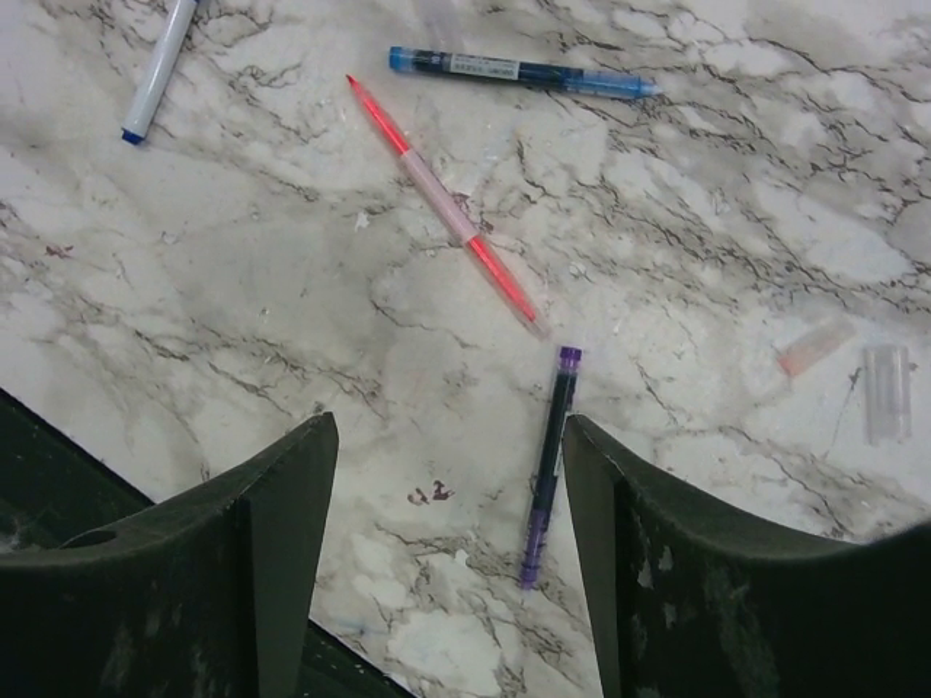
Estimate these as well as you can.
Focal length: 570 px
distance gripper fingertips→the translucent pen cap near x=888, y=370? 0.218 meters.
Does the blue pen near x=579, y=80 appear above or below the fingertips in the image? Above.
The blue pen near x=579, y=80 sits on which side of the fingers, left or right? Right.
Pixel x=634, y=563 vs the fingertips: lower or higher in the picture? Lower.
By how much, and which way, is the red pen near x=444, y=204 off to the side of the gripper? Left by 0.005 meters.
